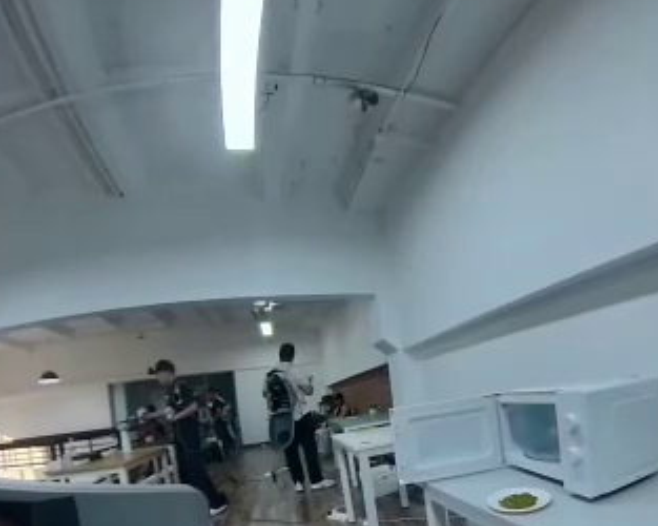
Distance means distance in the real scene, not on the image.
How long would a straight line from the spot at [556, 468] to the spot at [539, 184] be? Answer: Roughly 1.44 metres
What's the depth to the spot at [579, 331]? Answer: Roughly 1.27 metres
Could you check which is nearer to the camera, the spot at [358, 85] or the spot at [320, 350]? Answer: The spot at [358, 85]
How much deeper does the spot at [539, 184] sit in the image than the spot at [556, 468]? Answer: Roughly 0.96 metres
